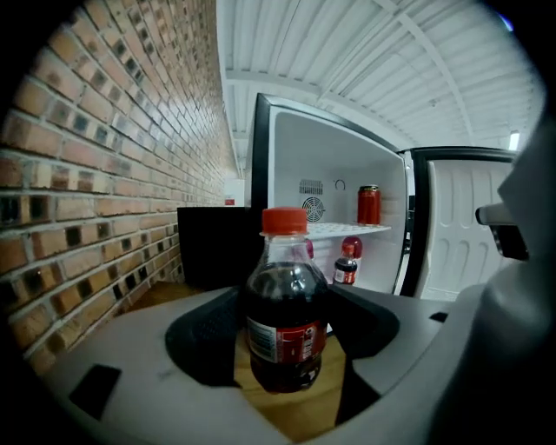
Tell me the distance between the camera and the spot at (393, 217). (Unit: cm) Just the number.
30.2
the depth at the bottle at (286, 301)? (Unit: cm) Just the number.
7.7
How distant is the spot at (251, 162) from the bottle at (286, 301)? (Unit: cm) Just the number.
15.6
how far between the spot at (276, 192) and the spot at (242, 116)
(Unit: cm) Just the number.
251.8
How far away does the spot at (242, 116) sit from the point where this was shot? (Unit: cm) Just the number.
197.6
